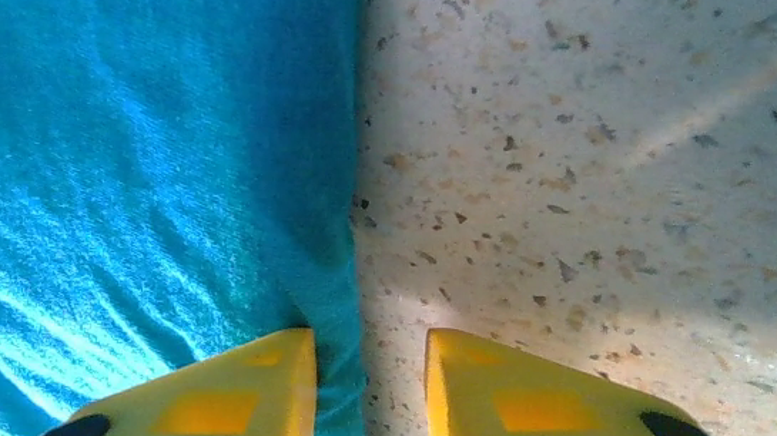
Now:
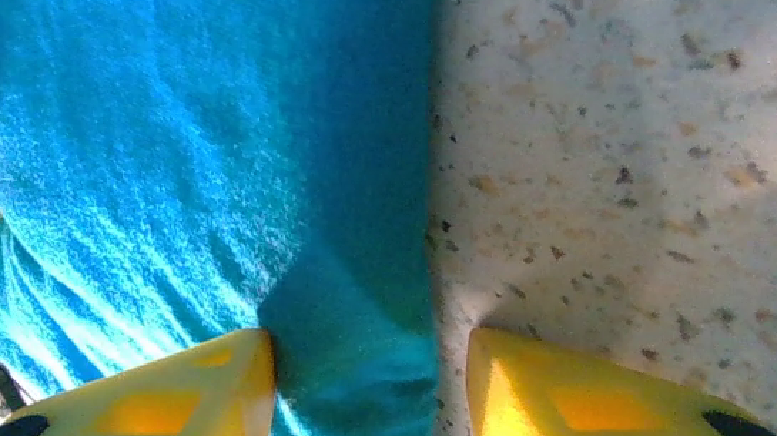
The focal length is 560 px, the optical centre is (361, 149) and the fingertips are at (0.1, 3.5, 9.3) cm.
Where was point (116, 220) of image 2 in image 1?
[49, 208]
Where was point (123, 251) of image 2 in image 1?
[56, 241]
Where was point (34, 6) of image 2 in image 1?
out of view
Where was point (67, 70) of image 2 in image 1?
out of view
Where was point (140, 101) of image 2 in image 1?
[78, 85]
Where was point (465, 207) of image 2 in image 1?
[381, 184]
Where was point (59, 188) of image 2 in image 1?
out of view
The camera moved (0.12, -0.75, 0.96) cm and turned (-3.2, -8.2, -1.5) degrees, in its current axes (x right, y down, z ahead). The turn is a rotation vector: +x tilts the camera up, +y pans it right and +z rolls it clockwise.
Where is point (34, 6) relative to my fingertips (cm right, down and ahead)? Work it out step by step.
In image 1: out of view, so can't triangulate
Depth by eye ≈ 10.3 cm
Right of the camera = (x - centre x) * depth / focal length = (34 - 361) * 10.3 / 560 = -6.0 cm
Down from the camera = (y - centre y) * depth / focal length = (6 - 149) * 10.3 / 560 = -2.6 cm
Offset = (right, down, depth) - fingertips = (-6.0, -2.6, 10.3) - (0.1, 3.5, 9.3) = (-6.1, -6.1, 1.0) cm
Between the fingers? no
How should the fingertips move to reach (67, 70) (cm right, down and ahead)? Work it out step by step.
In image 1: out of view, so can't triangulate
Depth by eye ≈ 10.4 cm
Right of the camera = (x - centre x) * depth / focal length = (67 - 361) * 10.4 / 560 = -5.5 cm
Down from the camera = (y - centre y) * depth / focal length = (70 - 149) * 10.4 / 560 = -1.5 cm
Offset = (right, down, depth) - fingertips = (-5.5, -1.5, 10.4) - (0.1, 3.5, 9.3) = (-5.6, -5.0, 1.1) cm
Between the fingers? no
